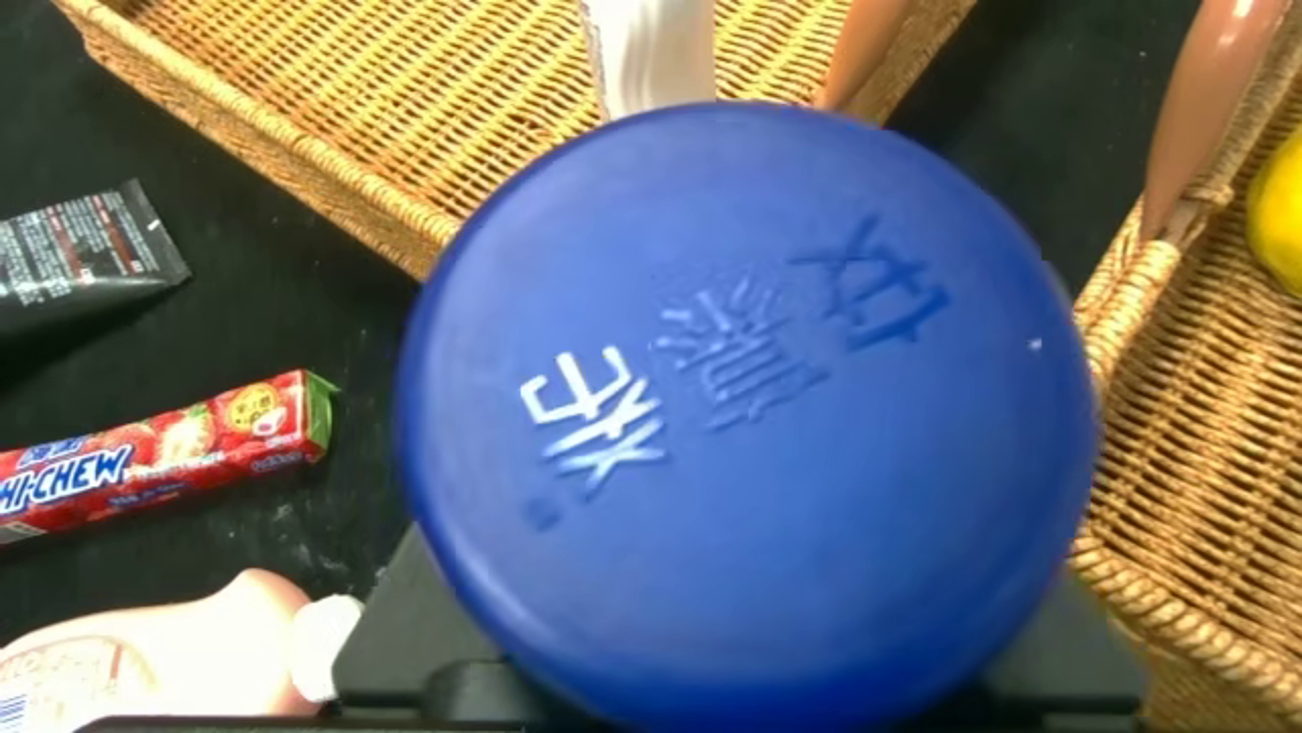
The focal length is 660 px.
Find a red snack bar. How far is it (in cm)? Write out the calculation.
Location: (78, 479)
Endpoints: (154, 418), (175, 494)
Size in the image = sqrt((175 - 154)^2 + (494 - 418)^2) = 79 px
Real size: about 2.8 cm
Distance from the camera = focal length * real size / size in the image = 660 * 2.8 / 79 = 23.4 cm
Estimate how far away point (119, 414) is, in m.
0.257
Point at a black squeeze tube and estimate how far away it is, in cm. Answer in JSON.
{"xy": [88, 251], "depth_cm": 27.6}
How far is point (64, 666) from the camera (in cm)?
19.0
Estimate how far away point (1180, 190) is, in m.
0.152
